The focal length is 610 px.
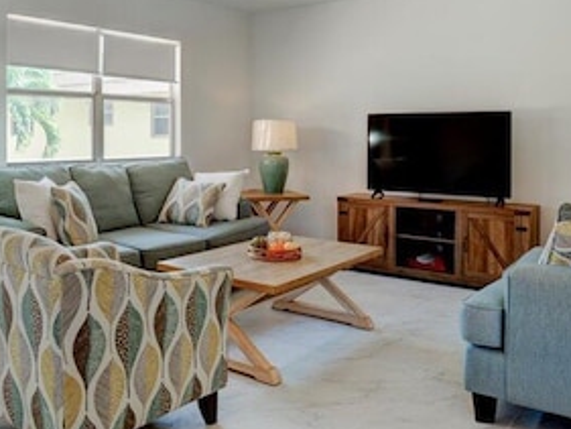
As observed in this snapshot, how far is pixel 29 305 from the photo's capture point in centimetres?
194

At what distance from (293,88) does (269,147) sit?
35.3 inches

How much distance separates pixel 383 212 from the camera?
5.28 m

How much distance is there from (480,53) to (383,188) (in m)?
1.35

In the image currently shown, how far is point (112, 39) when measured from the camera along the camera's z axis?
15.7 feet

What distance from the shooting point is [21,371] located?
2.07 meters

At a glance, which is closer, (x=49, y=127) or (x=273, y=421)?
(x=273, y=421)

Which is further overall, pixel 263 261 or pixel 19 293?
pixel 263 261

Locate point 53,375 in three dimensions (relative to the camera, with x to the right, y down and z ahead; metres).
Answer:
(-0.74, 0.51, 1.94)

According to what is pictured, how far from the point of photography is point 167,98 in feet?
17.8

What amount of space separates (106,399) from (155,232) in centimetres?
214

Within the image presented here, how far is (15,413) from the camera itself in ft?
7.05

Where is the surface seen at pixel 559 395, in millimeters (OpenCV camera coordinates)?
(993, 653, 2638)

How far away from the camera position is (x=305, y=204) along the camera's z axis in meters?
6.19

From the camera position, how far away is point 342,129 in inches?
232

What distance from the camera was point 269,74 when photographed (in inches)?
246

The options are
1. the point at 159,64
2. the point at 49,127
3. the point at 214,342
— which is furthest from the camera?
the point at 159,64

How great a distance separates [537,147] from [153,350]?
12.8 ft

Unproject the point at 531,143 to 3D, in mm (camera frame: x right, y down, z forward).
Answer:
(1858, -586, 5135)

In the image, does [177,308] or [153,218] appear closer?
[177,308]

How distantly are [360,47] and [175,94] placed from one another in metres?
1.77

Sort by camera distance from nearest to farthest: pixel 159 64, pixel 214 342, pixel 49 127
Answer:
1. pixel 214 342
2. pixel 49 127
3. pixel 159 64

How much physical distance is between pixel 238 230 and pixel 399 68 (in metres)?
2.25
